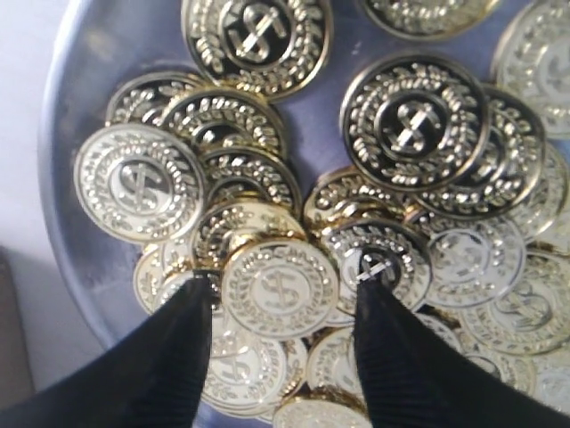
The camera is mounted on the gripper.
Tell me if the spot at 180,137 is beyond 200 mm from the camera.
No.
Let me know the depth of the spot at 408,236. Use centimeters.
11.7 cm.
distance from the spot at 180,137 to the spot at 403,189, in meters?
0.058 m.
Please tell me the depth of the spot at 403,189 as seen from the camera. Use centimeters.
11.1 cm.
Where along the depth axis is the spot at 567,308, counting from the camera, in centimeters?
12.0 cm.
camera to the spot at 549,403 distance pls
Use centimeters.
13.1 cm.
